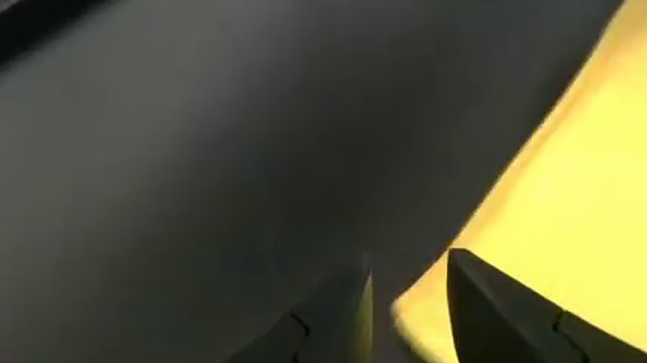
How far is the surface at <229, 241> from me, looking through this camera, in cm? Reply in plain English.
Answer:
In this image, the depth of the surface at <229, 241> is roughly 20.4 cm.
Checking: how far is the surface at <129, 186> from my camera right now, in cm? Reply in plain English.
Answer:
In camera coordinates, the surface at <129, 186> has a depth of 23.5 cm.
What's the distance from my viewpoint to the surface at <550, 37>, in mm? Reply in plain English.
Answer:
Along the camera's viewing axis, the surface at <550, 37> is 240 mm out.
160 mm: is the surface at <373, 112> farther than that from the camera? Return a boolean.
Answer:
true
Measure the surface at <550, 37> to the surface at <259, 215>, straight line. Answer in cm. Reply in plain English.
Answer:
The segment joining the surface at <550, 37> and the surface at <259, 215> has a length of 17.0 cm.
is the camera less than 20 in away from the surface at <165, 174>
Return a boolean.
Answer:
true
